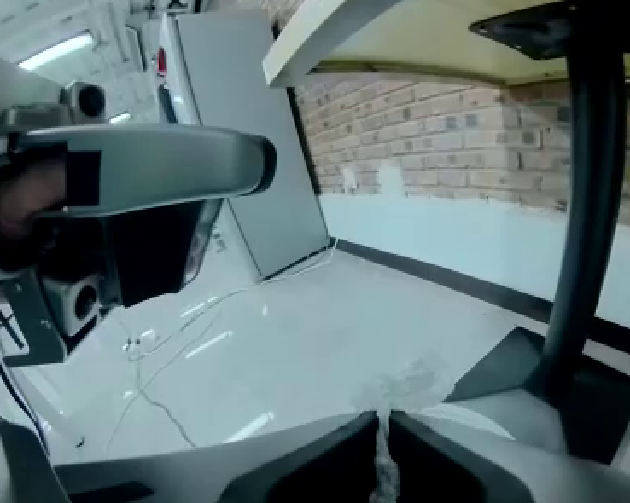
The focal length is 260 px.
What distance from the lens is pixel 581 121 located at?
0.665ft

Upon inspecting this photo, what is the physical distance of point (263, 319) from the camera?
1.172 m

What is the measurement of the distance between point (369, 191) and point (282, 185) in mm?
530

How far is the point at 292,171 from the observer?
1530 mm

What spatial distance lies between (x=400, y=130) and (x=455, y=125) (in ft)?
0.808

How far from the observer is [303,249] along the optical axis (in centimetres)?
164.7

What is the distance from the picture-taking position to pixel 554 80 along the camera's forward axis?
39.9 centimetres

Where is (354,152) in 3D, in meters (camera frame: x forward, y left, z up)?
(1.217, -0.173, 0.480)

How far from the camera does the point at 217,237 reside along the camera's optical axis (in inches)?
103.32

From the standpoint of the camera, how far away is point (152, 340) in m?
1.346

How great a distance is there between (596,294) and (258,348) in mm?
1044

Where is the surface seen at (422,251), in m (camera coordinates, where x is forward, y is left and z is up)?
(1.029, -0.451, 0.006)

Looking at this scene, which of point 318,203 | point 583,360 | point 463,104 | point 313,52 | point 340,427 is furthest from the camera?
point 318,203

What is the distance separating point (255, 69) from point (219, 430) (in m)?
1.624

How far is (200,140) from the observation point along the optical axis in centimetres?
8.6

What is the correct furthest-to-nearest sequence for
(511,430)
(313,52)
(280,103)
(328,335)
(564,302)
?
1. (280,103)
2. (328,335)
3. (511,430)
4. (564,302)
5. (313,52)

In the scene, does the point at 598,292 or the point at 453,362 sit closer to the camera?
the point at 598,292

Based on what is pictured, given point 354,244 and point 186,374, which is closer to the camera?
point 186,374

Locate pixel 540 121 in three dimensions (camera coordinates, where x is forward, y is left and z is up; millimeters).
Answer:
(472, -545, 362)

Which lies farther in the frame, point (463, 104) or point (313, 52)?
point (463, 104)

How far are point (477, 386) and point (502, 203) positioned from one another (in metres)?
0.551

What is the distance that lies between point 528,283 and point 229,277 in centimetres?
175.5

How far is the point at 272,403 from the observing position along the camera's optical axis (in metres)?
0.716
